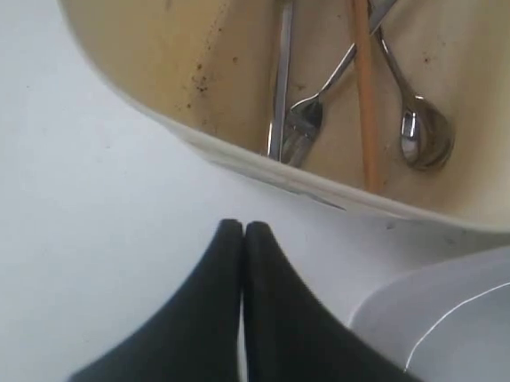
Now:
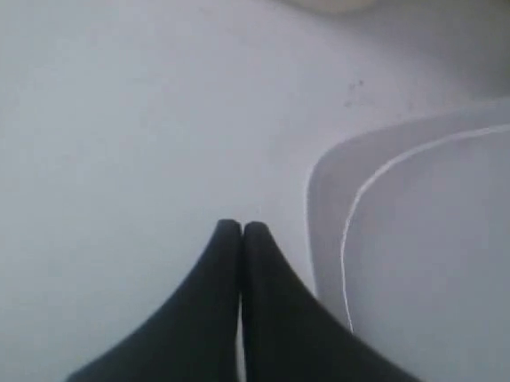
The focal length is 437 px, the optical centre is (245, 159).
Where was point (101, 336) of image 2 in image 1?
out of view
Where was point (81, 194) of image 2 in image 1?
[84, 311]
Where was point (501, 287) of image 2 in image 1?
out of view
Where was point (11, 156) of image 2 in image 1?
[11, 261]
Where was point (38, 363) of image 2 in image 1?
out of view
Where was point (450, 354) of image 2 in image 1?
out of view
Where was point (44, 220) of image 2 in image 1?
[42, 339]
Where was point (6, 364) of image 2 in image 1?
out of view
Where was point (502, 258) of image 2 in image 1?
out of view
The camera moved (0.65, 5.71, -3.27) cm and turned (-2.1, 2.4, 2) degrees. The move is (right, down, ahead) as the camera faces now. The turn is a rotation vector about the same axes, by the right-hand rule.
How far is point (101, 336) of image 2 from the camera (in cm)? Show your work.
Match in image 1: out of view, so can't triangulate
Estimated depth ≈ 26.2 cm
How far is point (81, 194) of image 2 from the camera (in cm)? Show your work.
Match in image 1: (84, 311)
Lens distortion: small
Without the rotation = (84, 311) rotated by (2.1, -2.4, -2) degrees = (70, 301)
Shift in y = 301 − 194 = 107 px
Pixels from centre = 301 − 159 = 142 px
Depth = (focal length × move down − pixels from centre × move ahead) / shift = (437 × 5.71 − 142 × (-3.27)) / 107 = (2495.27 − (-464.34)) / 107 = 2959.61 / 107 = 27.7 cm
